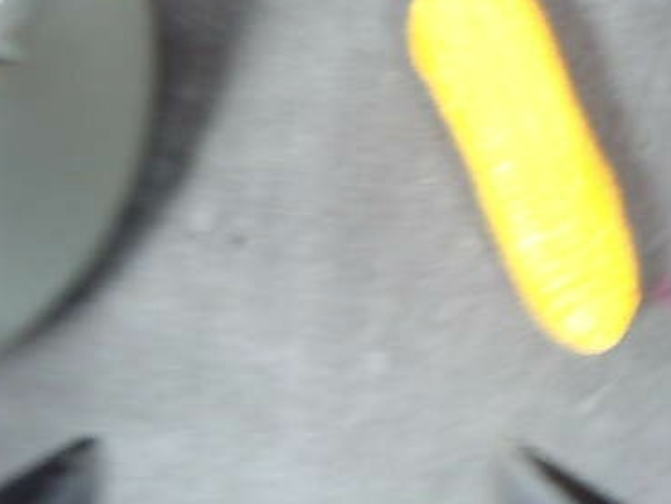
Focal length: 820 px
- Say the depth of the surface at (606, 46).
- Roughly 29.4 cm.
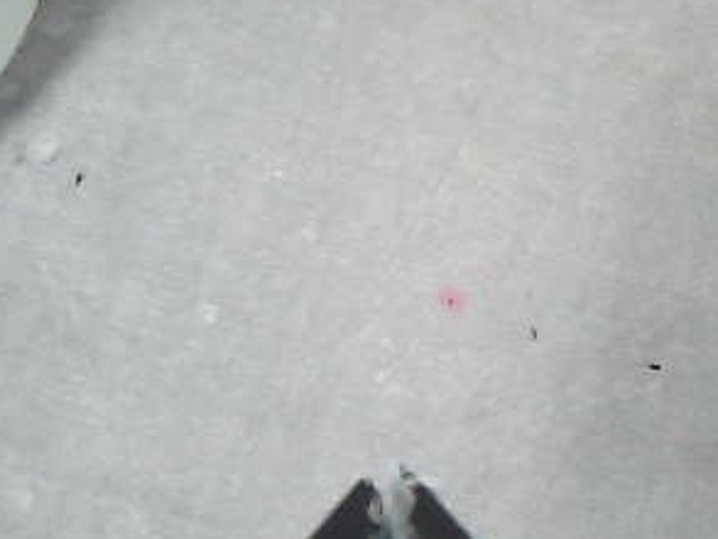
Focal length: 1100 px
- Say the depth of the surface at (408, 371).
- Roughly 44.7 cm.
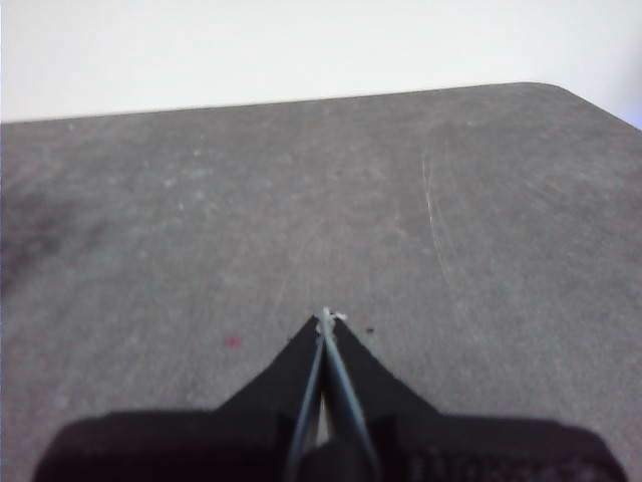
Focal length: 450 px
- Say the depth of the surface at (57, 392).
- Roughly 27.0 cm.
